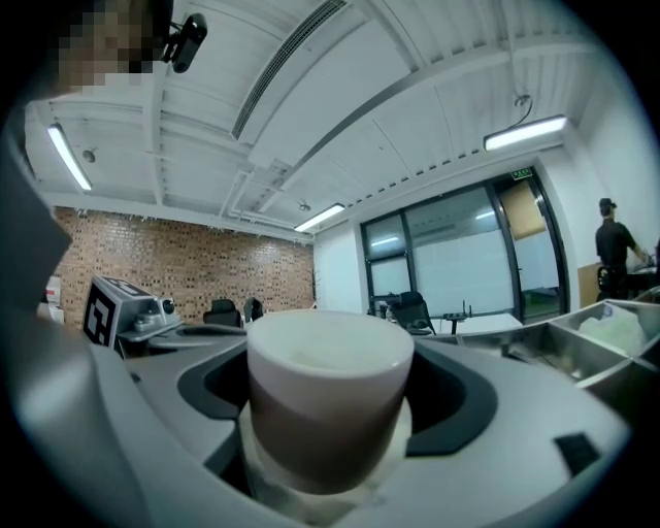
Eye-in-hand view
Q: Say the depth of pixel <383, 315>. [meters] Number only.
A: 2.849
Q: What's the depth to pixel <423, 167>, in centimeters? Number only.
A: 208.1
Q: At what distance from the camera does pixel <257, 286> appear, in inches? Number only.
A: 125.5
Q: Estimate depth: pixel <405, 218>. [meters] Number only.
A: 2.837
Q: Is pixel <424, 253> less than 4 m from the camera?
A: yes
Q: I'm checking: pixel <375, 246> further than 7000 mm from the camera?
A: no
